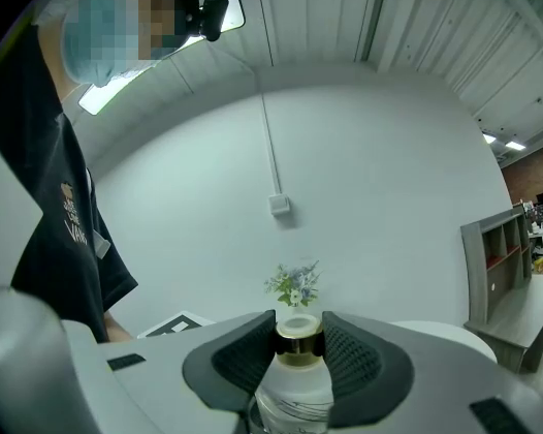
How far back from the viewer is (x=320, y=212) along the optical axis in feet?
2.407

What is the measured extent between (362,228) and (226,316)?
82.7 centimetres

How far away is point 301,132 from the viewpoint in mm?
865

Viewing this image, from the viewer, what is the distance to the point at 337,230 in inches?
27.42

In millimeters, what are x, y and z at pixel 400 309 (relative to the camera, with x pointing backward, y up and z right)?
(-534, -456, 628)

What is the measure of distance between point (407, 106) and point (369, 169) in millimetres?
747

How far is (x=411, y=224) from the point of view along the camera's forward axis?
61.6 cm

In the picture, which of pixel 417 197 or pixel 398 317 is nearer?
pixel 398 317

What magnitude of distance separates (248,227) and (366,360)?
30.24 inches

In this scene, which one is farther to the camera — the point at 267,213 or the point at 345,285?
the point at 267,213

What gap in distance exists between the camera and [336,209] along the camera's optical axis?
72.1 cm

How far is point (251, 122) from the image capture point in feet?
3.161

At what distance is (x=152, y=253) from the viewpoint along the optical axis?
912 millimetres

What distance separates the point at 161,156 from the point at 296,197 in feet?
3.598

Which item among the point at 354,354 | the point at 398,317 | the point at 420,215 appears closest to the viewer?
the point at 354,354

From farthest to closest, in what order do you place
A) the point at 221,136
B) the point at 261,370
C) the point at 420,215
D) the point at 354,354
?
the point at 221,136 → the point at 420,215 → the point at 261,370 → the point at 354,354

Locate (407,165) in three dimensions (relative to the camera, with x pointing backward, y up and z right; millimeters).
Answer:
(-688, 322, 769)

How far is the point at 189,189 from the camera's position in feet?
3.089

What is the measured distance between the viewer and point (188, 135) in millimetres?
1070

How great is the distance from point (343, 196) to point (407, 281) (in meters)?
0.552

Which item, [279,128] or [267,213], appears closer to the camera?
[267,213]

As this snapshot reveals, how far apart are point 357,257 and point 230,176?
2.637 ft

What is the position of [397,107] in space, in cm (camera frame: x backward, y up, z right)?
(-79.0, 82.3, 86.4)
